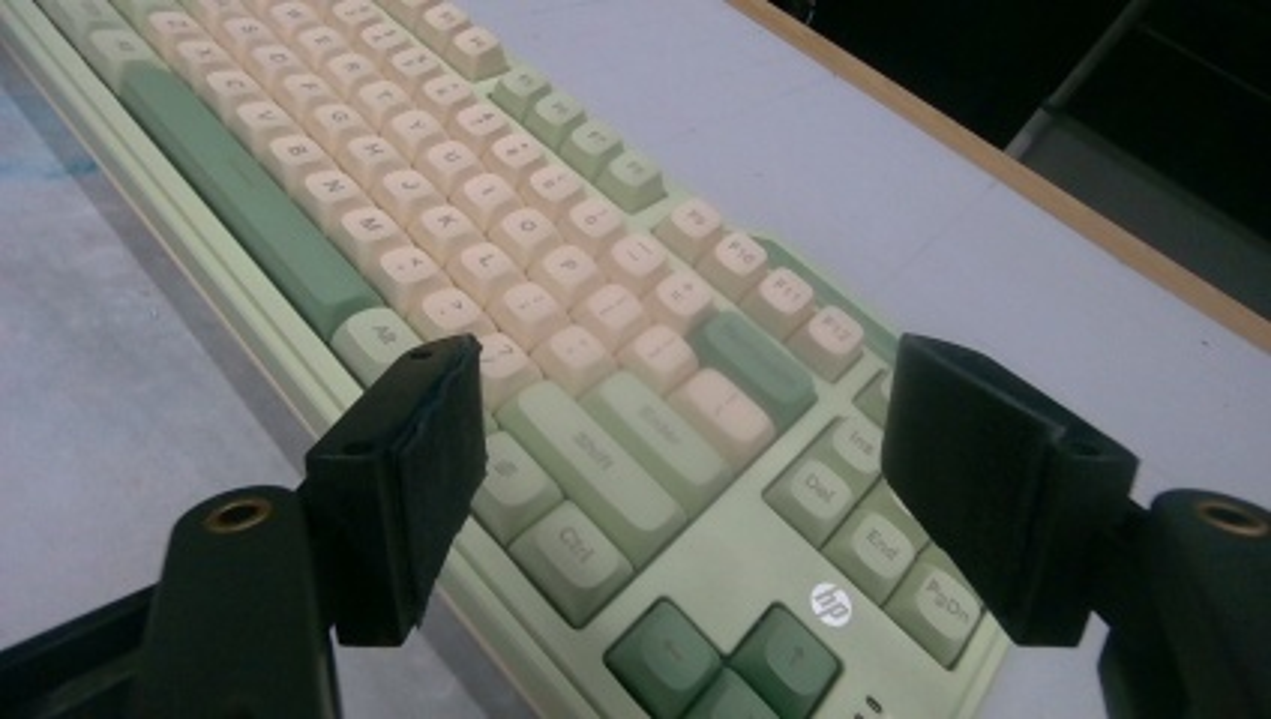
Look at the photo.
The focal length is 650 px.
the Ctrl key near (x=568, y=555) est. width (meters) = 0.02
